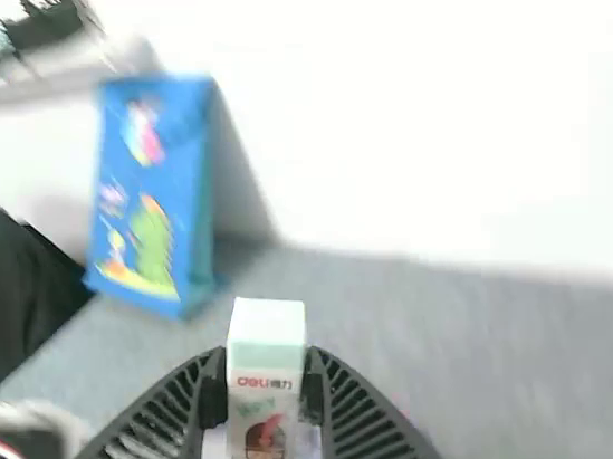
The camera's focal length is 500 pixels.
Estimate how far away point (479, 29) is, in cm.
38.1
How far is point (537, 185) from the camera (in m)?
0.431
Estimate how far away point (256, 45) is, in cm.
49.5
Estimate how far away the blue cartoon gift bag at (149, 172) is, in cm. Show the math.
Real size ≈ 27.2 cm
Edge pixels: (149, 77), (149, 307)
Size in the image = 307 - 77 = 230 px
Distance = focal length * real size / size in the image = 500 * 27.2 / 230 = 59.1 cm
